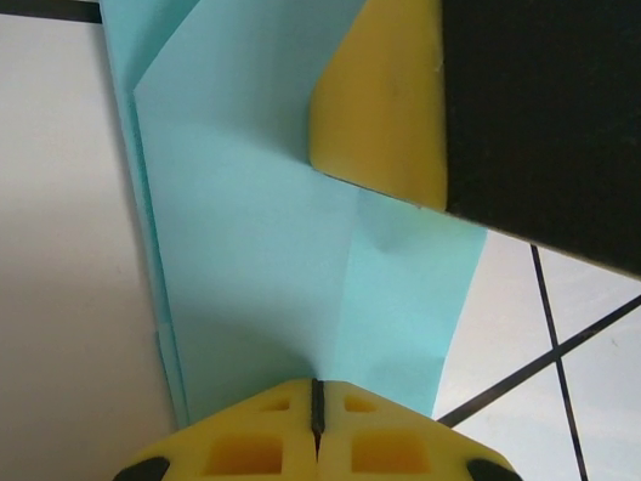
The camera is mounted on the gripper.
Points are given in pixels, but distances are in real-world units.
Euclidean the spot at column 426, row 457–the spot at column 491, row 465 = 0.8 cm
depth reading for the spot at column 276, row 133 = 9.0 cm
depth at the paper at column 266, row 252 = 8.8 cm
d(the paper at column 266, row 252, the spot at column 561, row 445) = 12.5 cm
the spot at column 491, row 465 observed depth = 6.3 cm
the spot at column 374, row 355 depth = 10.4 cm
